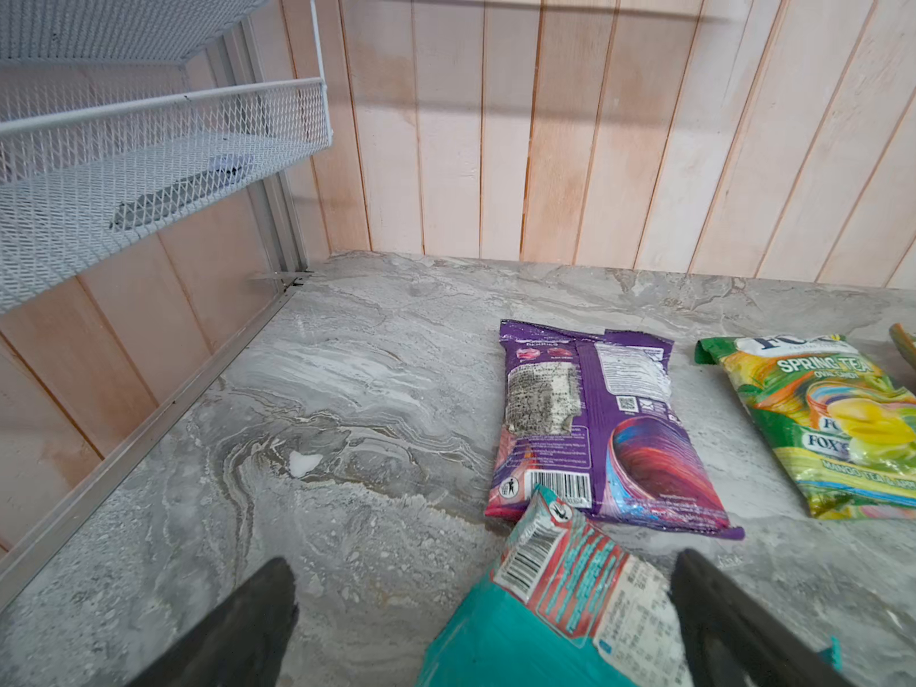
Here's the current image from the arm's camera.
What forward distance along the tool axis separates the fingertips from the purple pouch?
12.0cm.
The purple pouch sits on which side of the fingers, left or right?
Right.
